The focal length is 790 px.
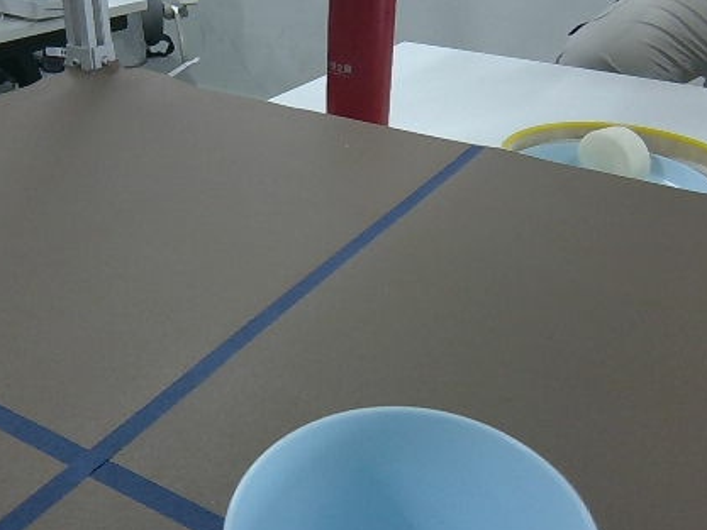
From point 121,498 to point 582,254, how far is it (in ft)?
0.95

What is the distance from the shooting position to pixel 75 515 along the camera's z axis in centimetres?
27.4

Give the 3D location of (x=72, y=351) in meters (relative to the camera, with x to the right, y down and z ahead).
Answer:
(-0.128, 0.039, 0.358)

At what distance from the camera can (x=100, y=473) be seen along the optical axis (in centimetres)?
29.2

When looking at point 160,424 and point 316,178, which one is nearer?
point 160,424

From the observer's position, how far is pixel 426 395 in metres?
0.34

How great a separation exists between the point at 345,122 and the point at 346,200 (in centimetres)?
15.0

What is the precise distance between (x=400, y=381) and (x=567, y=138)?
1.635 ft

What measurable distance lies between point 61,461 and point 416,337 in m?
0.17

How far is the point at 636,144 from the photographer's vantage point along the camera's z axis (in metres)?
0.71

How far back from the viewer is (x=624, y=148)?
2.329ft

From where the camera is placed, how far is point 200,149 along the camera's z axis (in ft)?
1.90

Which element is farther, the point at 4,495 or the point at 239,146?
the point at 239,146

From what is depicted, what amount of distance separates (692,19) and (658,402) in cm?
118.0

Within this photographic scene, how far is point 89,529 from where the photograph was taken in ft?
0.88

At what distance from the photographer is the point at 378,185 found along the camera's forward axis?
53.0 cm

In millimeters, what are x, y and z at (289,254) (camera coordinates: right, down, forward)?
(-36, -6, 444)

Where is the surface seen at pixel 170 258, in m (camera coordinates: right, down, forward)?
(-0.102, -0.004, 0.436)

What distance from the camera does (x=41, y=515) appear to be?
0.897ft

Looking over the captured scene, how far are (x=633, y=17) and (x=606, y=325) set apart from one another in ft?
3.57

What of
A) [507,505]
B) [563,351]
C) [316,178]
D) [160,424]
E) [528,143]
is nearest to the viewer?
[507,505]

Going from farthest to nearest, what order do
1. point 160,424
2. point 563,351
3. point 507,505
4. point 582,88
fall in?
point 582,88, point 563,351, point 160,424, point 507,505

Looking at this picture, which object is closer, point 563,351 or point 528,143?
point 563,351
